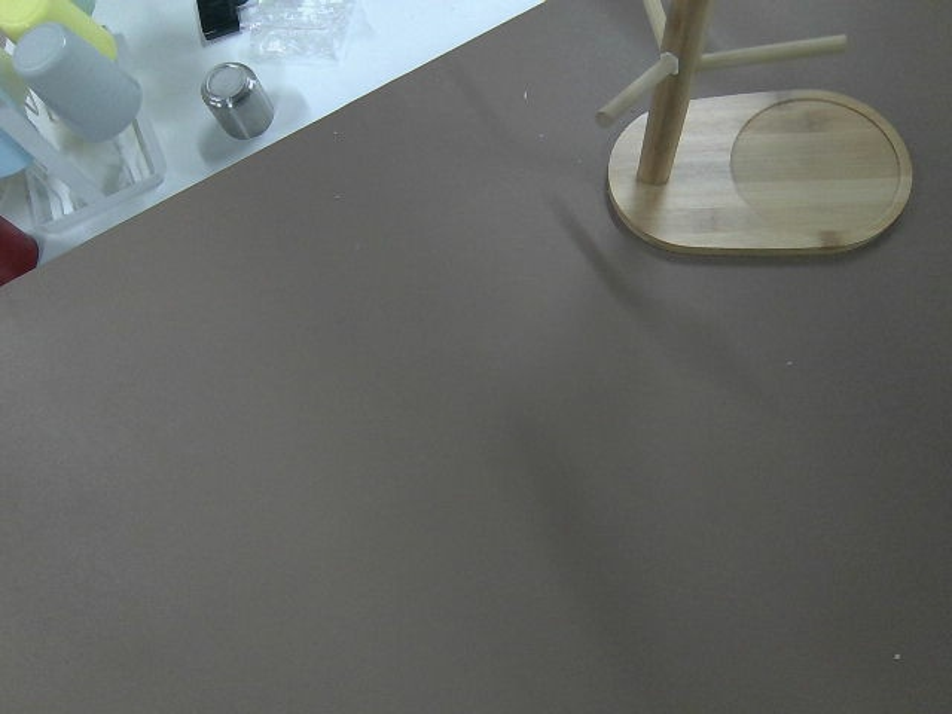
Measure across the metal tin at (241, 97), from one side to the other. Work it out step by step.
True size ≈ 5.5 cm
Opposite edges: (213, 114), (262, 86)
Size in pixels = √((262 − 213)² + (114 − 86)²) = 56 px
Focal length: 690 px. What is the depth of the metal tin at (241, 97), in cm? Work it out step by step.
Depth = focal length × true size ÷ size in pixels = 690 × 5.5 ÷ 56 = 67.8 cm
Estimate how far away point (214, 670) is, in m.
0.449
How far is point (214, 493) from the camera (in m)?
0.489
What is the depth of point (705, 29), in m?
0.376
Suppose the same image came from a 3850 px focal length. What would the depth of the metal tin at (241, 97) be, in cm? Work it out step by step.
Depth = focal length × true size ÷ size in pixels = 3850 × 5.5 ÷ 56 = 378.1 cm
